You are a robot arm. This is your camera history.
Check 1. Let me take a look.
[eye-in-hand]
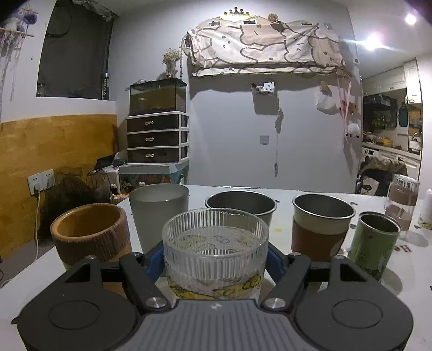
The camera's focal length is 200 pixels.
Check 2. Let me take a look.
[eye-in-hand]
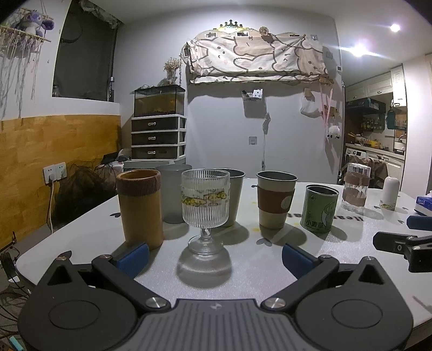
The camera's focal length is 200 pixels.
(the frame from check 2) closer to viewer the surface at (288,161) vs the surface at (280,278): surface at (280,278)
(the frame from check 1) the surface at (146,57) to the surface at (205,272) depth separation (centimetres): 96.6
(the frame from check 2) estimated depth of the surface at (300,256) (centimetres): 11.0
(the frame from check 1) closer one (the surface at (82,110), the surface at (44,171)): surface at (44,171)
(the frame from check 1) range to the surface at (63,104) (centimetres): 76.5
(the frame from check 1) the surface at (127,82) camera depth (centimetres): 113.9
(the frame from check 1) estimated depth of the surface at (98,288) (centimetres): 6.2
